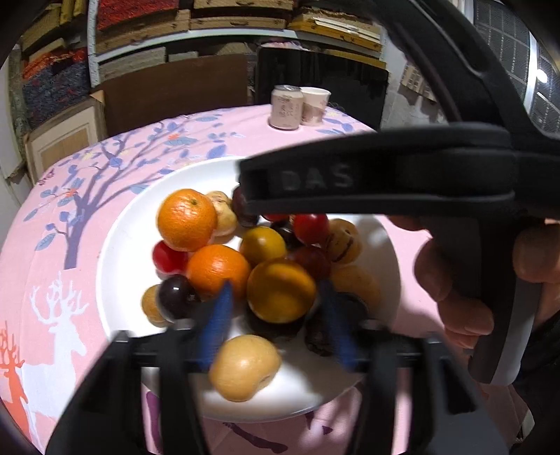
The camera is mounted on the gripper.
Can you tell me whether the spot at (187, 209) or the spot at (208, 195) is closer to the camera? spot at (187, 209)
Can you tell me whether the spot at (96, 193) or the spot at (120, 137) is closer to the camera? spot at (96, 193)
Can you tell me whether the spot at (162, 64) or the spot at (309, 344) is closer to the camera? spot at (309, 344)
